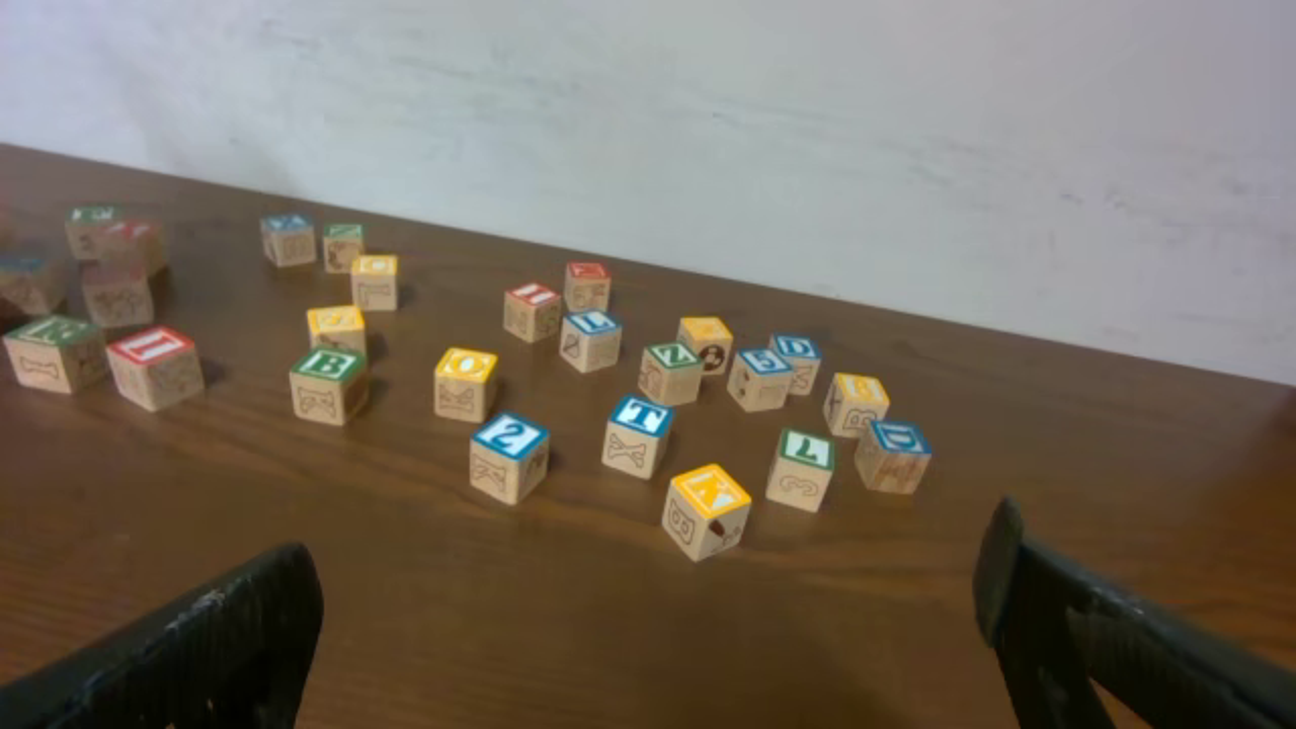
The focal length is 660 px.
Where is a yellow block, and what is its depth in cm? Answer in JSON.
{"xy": [709, 487], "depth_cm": 31.5}
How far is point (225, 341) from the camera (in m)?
0.42
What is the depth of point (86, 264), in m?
0.47
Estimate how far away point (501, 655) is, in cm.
26.2
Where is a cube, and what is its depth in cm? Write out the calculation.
Position in the image: (55, 345)
Edge pixels: (47, 319), (71, 392)
Span in the image = √((71 - 47)² + (392 - 319)²) = 77 px
Physical span ≈ 4.2 cm
Depth = focal length × physical span / span in the image = 660 × 4.2 / 77 = 36.0 cm
